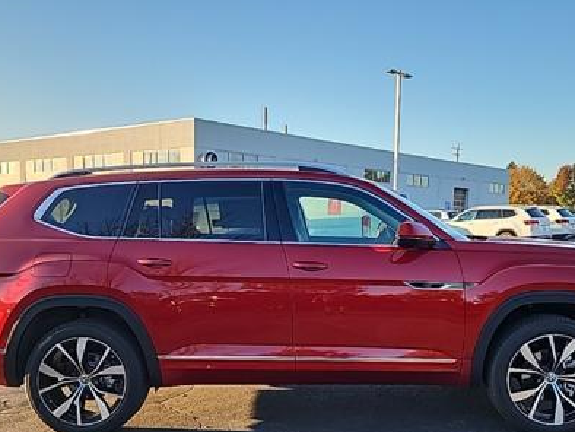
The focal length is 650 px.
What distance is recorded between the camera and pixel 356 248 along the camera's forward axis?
4388 mm

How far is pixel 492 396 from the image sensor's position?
437 centimetres

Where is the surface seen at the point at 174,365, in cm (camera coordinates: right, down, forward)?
(-78, 103, 444)

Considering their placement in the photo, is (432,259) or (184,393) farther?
(184,393)

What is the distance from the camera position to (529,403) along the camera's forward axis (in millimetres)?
4353

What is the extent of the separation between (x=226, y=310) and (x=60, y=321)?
49.6 inches

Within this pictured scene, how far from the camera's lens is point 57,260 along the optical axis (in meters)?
4.51

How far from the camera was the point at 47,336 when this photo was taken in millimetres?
4558

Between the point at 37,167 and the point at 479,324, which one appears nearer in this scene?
the point at 479,324

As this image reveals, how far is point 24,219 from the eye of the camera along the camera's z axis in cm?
469

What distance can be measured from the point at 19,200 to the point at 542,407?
4.00 m

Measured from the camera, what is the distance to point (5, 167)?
64.7m

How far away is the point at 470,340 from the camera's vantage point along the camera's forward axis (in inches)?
169

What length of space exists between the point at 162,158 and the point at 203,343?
1815 inches

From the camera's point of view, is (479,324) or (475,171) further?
(475,171)

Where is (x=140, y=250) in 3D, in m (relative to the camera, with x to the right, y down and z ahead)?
(-1.01, 0.24, 4.51)

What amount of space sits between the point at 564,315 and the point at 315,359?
70.7 inches

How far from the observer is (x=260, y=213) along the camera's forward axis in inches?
181

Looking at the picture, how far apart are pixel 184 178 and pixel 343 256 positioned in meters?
1.31

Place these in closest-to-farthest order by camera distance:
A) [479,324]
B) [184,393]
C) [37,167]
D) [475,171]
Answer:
[479,324] < [184,393] < [37,167] < [475,171]

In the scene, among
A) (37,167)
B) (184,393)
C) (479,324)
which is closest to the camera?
(479,324)

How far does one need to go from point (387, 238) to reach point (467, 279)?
0.61 metres

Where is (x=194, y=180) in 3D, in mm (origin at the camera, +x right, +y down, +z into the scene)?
(-667, -252, 4750)
